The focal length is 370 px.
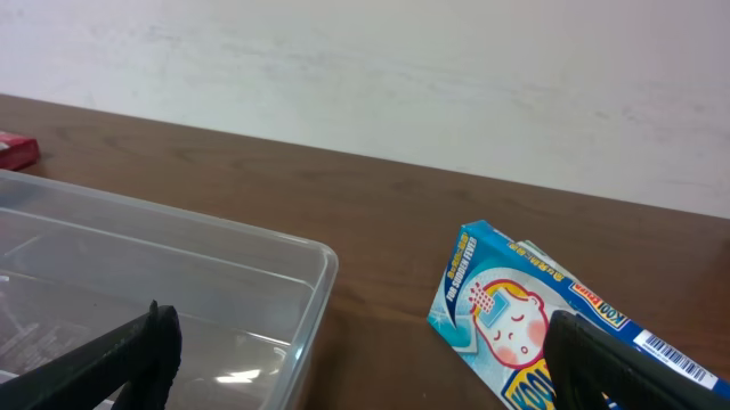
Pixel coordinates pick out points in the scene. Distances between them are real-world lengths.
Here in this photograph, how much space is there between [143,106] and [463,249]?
59.6 cm

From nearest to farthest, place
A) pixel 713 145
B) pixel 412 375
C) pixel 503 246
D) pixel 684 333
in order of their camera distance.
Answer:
1. pixel 503 246
2. pixel 412 375
3. pixel 684 333
4. pixel 713 145

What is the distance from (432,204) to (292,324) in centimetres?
28.8

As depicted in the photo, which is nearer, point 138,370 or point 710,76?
point 138,370

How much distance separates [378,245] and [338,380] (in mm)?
171

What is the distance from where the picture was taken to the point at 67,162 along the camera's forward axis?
1.557 ft

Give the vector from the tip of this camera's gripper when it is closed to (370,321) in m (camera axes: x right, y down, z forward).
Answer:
(0.007, 0.067, 0.223)

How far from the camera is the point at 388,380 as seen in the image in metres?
0.27

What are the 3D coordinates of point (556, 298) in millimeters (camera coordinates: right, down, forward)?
(121, 59, 229)

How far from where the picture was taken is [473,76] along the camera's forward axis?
20.92 inches

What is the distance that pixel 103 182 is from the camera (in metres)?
0.44

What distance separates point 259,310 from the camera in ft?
0.93

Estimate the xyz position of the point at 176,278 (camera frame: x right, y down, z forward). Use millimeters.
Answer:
(-142, 58, 283)

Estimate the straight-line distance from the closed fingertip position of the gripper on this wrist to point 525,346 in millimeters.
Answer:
198

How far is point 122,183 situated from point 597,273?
1.880ft

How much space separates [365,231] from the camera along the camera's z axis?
0.43 metres

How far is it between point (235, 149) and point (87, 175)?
192 mm

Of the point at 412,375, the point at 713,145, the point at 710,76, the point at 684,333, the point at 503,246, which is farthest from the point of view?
the point at 713,145

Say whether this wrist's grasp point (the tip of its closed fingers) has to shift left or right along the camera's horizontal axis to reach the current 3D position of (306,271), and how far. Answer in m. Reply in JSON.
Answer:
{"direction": "left", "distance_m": 0.037}

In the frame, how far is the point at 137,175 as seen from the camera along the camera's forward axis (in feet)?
1.54

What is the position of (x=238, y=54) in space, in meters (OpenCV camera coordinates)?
(-0.184, -0.224, 0.551)

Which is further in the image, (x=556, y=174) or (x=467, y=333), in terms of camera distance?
(x=556, y=174)

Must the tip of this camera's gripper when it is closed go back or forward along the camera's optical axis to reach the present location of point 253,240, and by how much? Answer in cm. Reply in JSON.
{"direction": "forward", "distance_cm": 15.1}

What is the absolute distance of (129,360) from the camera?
7.5 centimetres

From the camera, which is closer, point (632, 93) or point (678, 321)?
point (678, 321)

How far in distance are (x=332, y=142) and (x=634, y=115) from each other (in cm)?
45.3

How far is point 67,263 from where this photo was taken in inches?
12.09
